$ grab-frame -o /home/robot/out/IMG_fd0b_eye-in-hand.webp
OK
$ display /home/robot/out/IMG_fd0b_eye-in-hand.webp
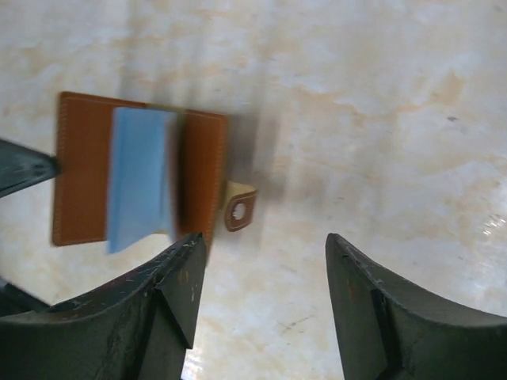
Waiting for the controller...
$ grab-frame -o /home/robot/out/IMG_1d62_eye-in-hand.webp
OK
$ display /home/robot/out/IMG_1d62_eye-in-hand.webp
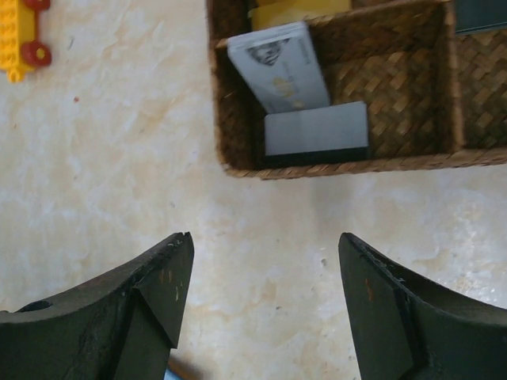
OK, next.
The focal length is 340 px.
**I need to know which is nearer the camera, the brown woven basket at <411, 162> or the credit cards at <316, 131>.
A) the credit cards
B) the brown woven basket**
B

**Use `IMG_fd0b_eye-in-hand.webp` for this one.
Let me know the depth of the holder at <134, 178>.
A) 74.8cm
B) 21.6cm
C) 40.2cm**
B

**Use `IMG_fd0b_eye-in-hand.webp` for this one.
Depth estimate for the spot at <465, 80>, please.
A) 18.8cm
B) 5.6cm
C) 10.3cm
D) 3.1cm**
A

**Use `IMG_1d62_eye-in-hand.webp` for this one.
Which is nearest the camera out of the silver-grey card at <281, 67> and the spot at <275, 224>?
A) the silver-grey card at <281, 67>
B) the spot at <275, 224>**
A

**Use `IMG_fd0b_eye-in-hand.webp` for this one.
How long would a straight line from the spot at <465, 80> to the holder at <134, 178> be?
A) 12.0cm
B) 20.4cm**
B

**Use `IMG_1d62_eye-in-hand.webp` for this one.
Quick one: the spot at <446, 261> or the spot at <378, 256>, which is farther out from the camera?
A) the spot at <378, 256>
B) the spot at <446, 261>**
B

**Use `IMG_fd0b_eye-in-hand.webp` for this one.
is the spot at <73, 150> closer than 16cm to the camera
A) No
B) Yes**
A

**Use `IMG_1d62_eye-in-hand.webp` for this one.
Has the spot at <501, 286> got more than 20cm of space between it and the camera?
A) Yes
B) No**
A

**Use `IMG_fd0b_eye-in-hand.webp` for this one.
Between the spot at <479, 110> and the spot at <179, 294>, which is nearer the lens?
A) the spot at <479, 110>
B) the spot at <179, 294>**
B

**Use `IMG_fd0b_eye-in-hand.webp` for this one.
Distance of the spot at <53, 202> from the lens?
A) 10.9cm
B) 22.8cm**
B

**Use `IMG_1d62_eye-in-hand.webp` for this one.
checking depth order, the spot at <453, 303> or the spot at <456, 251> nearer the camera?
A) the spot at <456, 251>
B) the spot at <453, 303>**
B

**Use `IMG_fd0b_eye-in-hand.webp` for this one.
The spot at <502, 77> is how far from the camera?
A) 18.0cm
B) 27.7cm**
A

